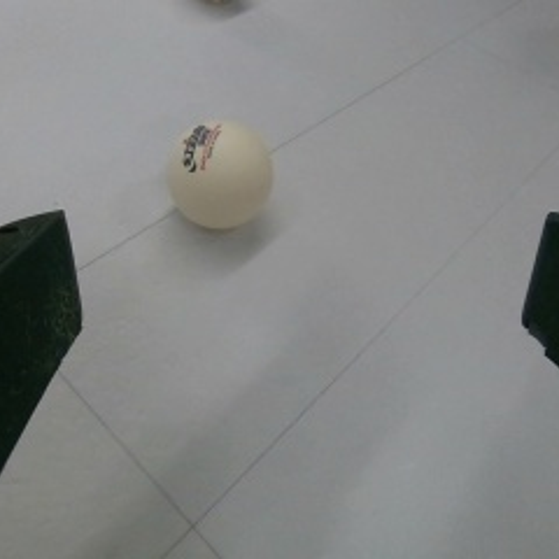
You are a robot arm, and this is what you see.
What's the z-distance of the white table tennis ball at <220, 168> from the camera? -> It's 17.2 cm away.
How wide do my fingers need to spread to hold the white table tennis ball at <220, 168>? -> I'd put it at 3.6 cm.
